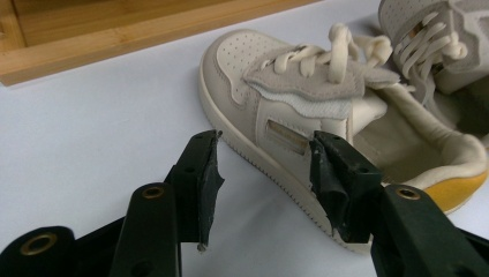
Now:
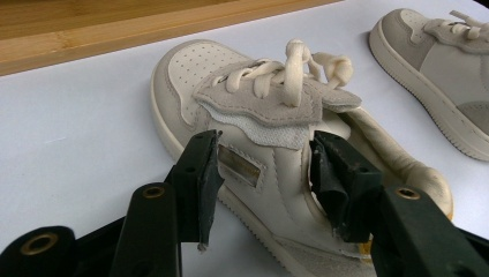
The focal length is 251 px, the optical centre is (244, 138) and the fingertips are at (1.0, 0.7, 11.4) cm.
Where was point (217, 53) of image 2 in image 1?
[259, 41]
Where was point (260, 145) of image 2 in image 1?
[308, 118]
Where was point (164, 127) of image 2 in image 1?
[214, 108]
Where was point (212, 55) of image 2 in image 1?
[255, 43]
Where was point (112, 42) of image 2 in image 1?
[161, 35]
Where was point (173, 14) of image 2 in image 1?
[212, 7]
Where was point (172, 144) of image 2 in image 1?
[222, 124]
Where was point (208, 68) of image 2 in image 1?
[253, 54]
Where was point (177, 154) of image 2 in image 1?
[226, 131]
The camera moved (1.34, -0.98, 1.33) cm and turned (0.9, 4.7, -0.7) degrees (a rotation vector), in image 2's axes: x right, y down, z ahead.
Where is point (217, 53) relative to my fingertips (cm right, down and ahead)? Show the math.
Same point in image 1: (259, 41)
Lens distortion: small
With the camera's turn undone = (259, 41) rotated by (-0.9, -4.7, 0.7) degrees = (240, 46)
Disparity in x = 240 − 217 = 23 px
Pixels from centre = 240 − 244 = -4 px
Depth = (focal length × move right − pixels from centre × move ahead) / disparity = (251 × 1.34 − (-4) × 1.33) / 23 = (336.34 − (-5.32)) / 23 = 341.66 / 23 = 14.9 cm
Right of the camera = (x − centre x) × depth / focal length = (217 − 244) × 14.9 / 251 = -1.6 cm
Down from the camera = (y − centre y) × depth / focal length = (53 − 138) × 14.9 / 251 = -5.0 cm
Offset = (right, down, depth) − fingertips = (-1.6, -5.0, 14.9) − (1.0, 0.7, 11.4) = (-2.6, -5.7, 3.5) cm
Would the fingertips close on that exact spot? no
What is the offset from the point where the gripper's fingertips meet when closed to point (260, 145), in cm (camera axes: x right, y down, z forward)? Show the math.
Same point in image 1: (308, 118)
Lens distortion: small
With the camera's turn undone = (308, 118) rotated by (-0.9, -4.7, 0.7) degrees = (287, 123)
Disparity in x = 287 − 260 = 27 px
Pixels from centre = 287 − 244 = 43 px
Depth = (focal length × move right − pixels from centre × move ahead) / disparity = (251 × 1.34 − 43 × 1.33) / 27 = (336.34 − 57.19) / 27 = 279.15 / 27 = 10.3 cm
Right of the camera = (x − centre x) × depth / focal length = (260 − 244) × 10.3 / 251 = 0.7 cm
Down from the camera = (y − centre y) × depth / focal length = (145 − 138) × 10.3 / 251 = 0.3 cm
Offset = (right, down, depth) − fingertips = (0.7, 0.3, 10.3) − (1.0, 0.7, 11.4) = (-0.3, -0.4, -1.1) cm
Would the fingertips close on that exact spot? yes
